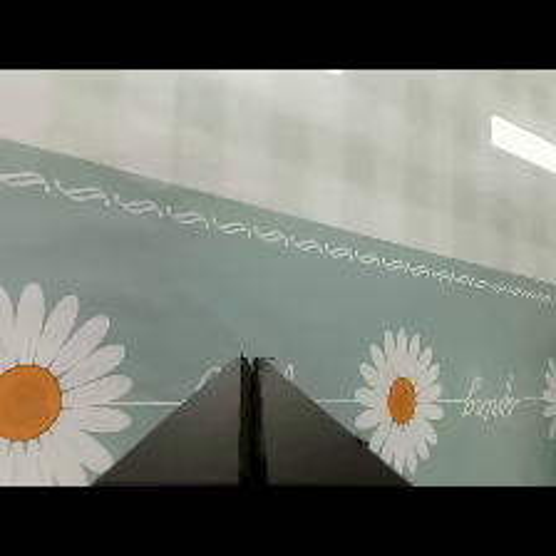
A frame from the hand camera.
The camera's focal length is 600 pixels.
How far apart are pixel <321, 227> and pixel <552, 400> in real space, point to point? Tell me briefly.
Best guess: 39.6 centimetres.
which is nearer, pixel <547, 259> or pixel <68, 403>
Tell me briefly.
Pixel <68, 403> sits closer.
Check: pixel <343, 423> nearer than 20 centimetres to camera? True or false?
false
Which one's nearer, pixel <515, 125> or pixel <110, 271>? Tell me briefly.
Pixel <110, 271> is closer.
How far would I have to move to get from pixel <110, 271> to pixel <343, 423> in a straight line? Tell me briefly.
About 21.9 centimetres apart.
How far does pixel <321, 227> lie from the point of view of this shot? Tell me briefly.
Around 45.2 centimetres.
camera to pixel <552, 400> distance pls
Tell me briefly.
I'd estimate 67.0 centimetres.
